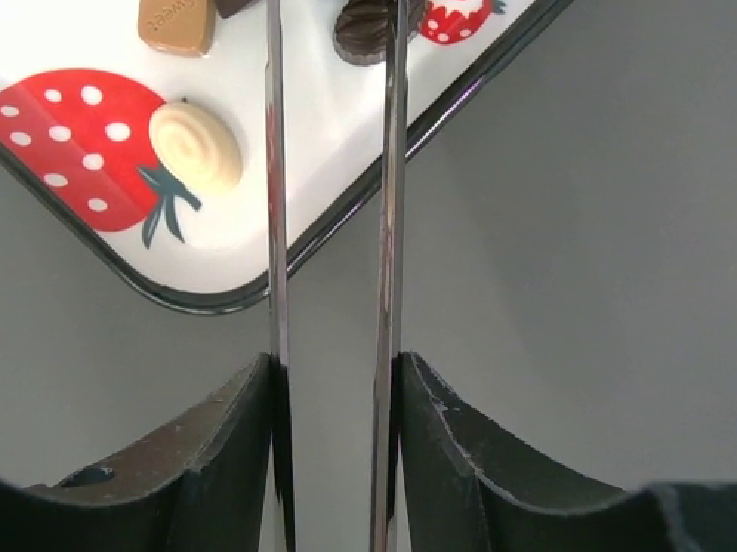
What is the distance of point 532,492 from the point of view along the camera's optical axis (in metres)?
0.067

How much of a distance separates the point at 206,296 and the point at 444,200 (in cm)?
10.0

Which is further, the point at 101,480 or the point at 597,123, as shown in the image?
the point at 597,123

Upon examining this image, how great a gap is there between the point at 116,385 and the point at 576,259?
0.656 ft

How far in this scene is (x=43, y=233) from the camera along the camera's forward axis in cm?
23.5

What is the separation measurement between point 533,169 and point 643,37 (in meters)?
0.058

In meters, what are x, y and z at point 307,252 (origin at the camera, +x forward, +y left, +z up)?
(0.221, 0.024, 0.009)

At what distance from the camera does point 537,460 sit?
8.3 centimetres

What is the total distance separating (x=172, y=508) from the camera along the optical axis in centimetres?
5.9

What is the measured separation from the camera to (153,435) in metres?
0.090

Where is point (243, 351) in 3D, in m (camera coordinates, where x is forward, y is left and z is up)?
(0.242, 0.053, -0.032)

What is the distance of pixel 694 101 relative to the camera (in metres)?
0.212

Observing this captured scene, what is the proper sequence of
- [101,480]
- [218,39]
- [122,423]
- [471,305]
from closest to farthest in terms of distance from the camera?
1. [101,480]
2. [218,39]
3. [471,305]
4. [122,423]

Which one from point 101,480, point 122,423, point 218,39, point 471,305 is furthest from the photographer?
point 122,423

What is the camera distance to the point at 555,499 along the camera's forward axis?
64 millimetres

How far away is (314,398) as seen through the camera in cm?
24.6

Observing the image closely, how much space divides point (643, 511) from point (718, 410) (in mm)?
243

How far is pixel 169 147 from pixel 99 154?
0.032 metres

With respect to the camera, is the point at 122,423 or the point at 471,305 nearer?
the point at 471,305

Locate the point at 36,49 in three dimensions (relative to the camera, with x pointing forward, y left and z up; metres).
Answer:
(0.217, 0.127, 0.086)

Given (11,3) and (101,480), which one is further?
(11,3)

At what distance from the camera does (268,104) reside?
21.5 cm

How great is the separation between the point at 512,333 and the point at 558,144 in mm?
75
